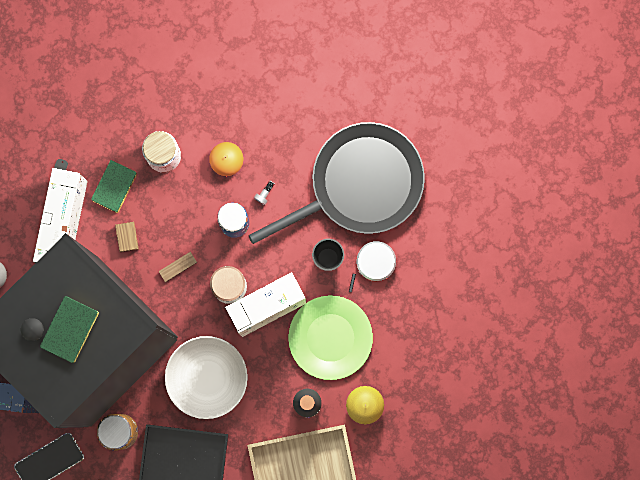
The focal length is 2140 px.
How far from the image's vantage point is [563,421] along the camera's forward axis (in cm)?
458.4

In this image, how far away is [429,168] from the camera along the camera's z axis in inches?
182.25

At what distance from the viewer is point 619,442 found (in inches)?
180.31

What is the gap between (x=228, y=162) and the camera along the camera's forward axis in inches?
179.67

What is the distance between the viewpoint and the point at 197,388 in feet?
15.044

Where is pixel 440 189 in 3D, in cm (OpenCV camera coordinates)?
(26.0, -10.9, 462.5)

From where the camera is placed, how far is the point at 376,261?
457.7 cm

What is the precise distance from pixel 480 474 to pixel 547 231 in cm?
54.2

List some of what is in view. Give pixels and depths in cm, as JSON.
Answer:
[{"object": "cup", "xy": [328, 254], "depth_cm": 460.9}, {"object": "box", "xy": [266, 304], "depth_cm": 439.4}]

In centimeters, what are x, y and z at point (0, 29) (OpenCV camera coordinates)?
(-69.5, -45.8, 465.5)

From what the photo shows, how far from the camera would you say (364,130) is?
181.53 inches

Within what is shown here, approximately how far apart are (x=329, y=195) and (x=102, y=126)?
51.4cm

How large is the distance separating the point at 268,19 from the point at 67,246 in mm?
875

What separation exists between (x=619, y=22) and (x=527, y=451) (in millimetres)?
952

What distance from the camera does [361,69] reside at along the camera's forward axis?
15.247ft
